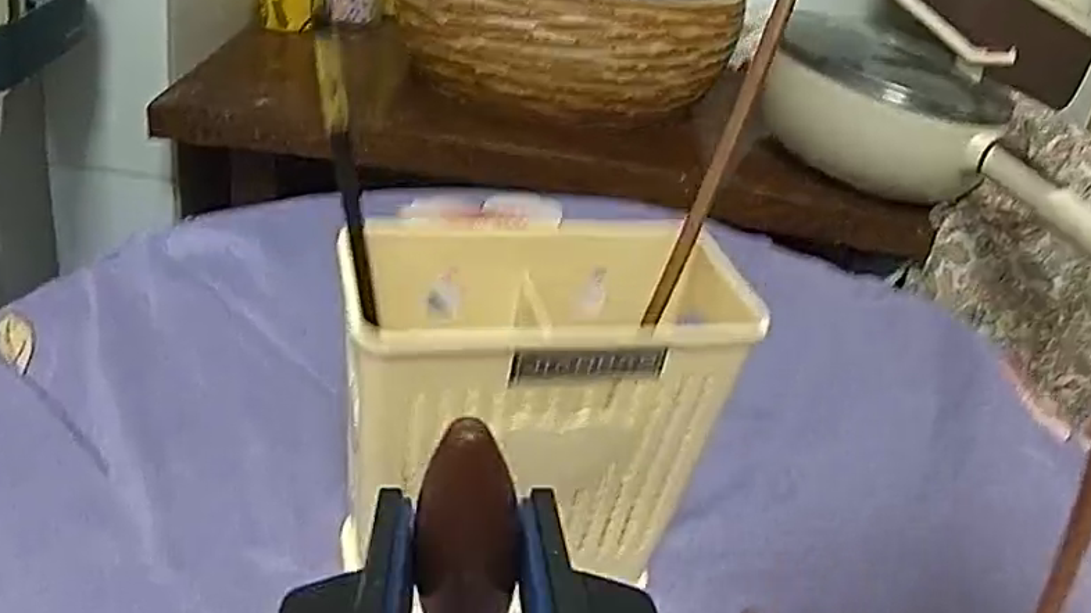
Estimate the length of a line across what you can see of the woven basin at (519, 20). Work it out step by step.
Physical span ≈ 34.3 cm
Opposite edges: (393, 4), (731, 49)
Span in the image = √((731 − 393)² + (49 − 4)²) = 341 px
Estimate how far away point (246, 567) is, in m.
0.35
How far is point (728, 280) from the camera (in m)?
0.31
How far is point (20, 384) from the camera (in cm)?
42.2
